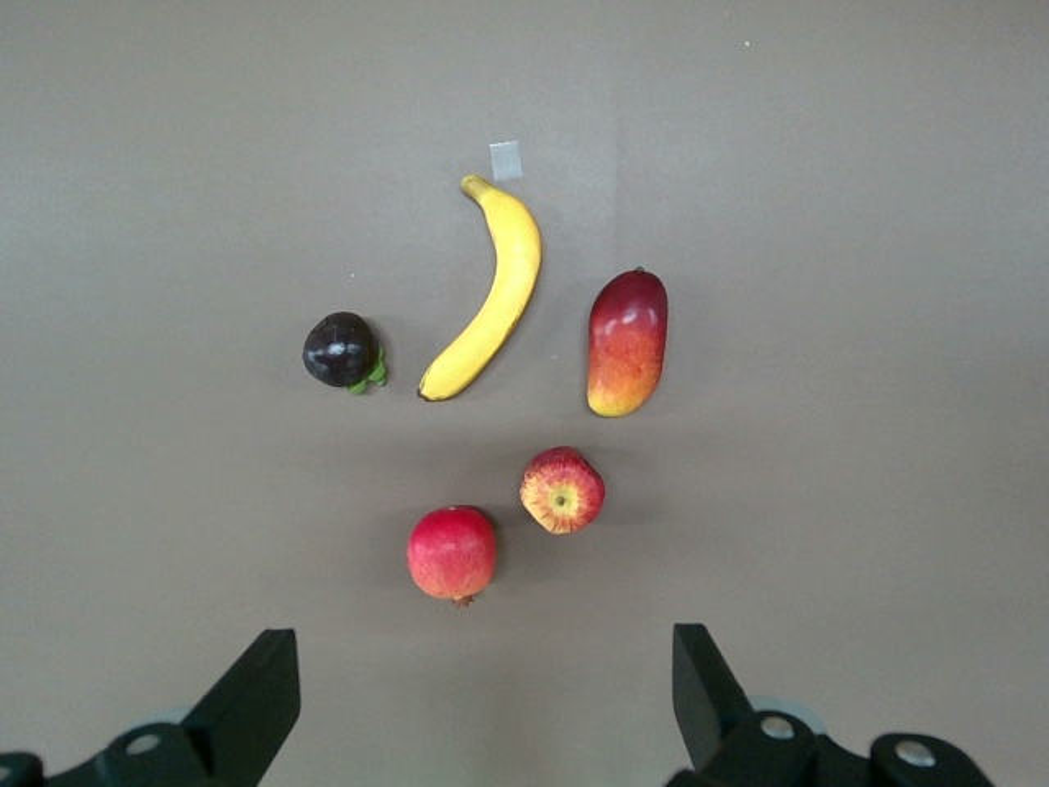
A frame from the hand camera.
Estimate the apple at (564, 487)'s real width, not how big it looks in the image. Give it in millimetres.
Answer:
Approximately 68 mm.
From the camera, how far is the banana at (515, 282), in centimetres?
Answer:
Approximately 50.8 cm.
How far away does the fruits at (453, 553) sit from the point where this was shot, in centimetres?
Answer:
Approximately 52.4 cm.
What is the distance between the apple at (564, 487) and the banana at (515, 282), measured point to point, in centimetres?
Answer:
Approximately 16.9 cm.
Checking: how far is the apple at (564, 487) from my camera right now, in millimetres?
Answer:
Approximately 514 mm.
